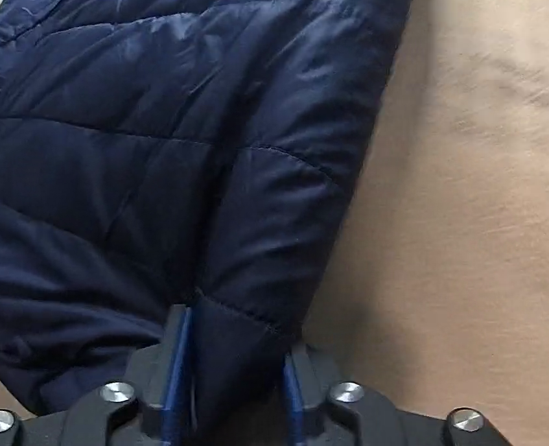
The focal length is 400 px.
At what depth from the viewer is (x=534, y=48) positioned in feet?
0.512

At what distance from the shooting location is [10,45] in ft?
0.589

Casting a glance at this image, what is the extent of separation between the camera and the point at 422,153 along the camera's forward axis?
15.0cm

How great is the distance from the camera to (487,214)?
134 millimetres

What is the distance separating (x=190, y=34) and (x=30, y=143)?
8.1cm

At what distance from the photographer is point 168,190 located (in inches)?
4.68

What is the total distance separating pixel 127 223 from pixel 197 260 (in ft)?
0.091

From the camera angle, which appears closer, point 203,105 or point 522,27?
point 203,105

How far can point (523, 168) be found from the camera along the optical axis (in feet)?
0.447

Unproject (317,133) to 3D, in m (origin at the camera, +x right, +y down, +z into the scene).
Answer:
(0.012, -0.024, 0.105)

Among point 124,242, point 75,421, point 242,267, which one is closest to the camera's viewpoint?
point 75,421

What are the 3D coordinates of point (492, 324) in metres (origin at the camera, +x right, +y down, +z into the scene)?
(0.075, 0.034, 0.118)

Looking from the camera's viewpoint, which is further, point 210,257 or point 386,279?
point 386,279

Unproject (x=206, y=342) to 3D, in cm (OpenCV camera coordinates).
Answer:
(-1.7, 3.1, 10.0)

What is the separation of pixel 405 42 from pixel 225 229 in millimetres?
137

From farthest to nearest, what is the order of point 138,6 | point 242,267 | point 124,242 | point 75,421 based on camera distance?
1. point 138,6
2. point 124,242
3. point 242,267
4. point 75,421

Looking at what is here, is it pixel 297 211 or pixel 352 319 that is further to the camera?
pixel 352 319

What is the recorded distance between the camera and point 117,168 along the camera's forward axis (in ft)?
0.417

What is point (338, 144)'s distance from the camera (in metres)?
0.106

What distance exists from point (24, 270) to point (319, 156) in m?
0.114

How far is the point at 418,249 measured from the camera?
13.5cm

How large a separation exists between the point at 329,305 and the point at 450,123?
90mm
